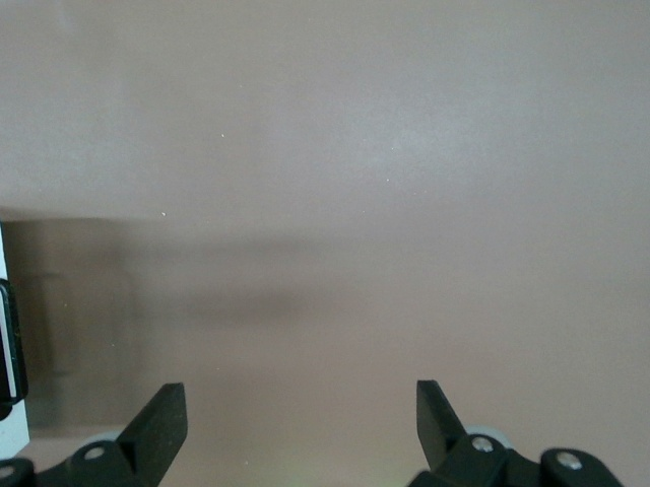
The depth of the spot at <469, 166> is 57.8 cm.
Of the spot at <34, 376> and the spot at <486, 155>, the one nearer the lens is the spot at <486, 155>.
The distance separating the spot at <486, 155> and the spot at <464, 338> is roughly 28.4 cm.
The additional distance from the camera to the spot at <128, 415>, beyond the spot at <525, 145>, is 9.9 cm.
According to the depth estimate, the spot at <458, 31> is 54.8 cm from the camera.
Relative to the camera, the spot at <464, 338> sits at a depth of 62.2 cm.
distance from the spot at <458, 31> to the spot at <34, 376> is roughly 87.1 cm
